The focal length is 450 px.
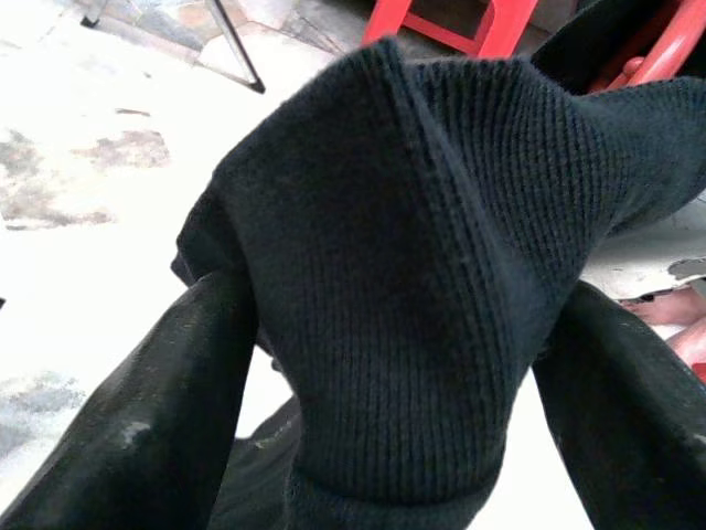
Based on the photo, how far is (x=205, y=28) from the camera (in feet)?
3.529

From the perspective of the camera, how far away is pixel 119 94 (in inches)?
36.05

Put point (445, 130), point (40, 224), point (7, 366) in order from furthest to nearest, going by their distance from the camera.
point (40, 224) > point (7, 366) > point (445, 130)

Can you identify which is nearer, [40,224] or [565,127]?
[565,127]

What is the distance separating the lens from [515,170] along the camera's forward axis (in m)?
0.066

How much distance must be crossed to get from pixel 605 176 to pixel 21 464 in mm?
751

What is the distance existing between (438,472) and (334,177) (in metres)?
0.045

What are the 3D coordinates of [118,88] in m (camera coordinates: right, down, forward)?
(-0.498, -0.363, 0.921)

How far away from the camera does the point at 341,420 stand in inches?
2.63

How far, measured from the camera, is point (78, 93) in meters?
0.890

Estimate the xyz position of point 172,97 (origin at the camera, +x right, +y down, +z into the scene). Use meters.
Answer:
(-0.395, -0.354, 0.948)

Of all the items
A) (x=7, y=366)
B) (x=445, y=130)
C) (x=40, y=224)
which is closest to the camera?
(x=445, y=130)

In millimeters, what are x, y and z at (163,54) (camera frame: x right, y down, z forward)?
(-437, -471, 999)

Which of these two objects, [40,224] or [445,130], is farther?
[40,224]

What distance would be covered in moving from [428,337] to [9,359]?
78.1 cm

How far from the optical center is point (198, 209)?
9.2cm

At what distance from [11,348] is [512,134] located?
2.616 ft

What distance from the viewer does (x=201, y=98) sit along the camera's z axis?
0.967 m

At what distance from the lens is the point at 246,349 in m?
0.081

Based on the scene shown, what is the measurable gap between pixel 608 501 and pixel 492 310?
0.111 feet

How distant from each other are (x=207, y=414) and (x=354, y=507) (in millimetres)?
26

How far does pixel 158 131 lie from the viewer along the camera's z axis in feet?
2.937

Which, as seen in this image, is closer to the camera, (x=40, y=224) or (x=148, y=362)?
(x=148, y=362)
